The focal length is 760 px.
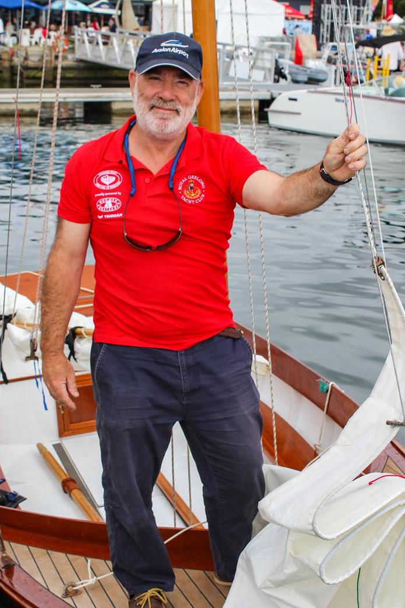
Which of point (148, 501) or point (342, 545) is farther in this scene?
point (148, 501)

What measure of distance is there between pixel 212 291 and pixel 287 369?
1.87 meters

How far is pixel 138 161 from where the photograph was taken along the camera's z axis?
2.60m

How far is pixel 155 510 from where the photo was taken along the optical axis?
4.19m

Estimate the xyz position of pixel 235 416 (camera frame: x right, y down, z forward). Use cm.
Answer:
(12, 39, 265)

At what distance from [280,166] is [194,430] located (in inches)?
558

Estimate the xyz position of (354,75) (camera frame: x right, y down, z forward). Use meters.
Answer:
(5.08, -7.61, 25.46)

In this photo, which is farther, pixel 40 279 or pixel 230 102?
pixel 230 102

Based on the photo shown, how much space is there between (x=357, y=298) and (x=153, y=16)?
2836cm

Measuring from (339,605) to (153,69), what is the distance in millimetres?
1844

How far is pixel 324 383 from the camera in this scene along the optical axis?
4.04 metres

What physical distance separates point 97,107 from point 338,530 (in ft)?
76.1

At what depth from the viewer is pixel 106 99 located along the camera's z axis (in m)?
23.1

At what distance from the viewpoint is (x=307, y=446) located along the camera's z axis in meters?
4.04

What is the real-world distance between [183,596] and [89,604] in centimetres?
37

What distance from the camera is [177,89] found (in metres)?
2.56

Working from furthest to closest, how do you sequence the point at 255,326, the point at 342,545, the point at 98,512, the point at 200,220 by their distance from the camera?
the point at 255,326
the point at 98,512
the point at 200,220
the point at 342,545

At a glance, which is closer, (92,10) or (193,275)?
(193,275)

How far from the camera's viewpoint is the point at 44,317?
2.78 metres

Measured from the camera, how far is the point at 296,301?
8699mm

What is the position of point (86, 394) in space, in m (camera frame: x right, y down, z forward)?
(-0.72, 0.56, 4.76)

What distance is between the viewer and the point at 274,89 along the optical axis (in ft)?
82.2

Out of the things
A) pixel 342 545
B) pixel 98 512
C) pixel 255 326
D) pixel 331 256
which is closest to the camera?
pixel 342 545
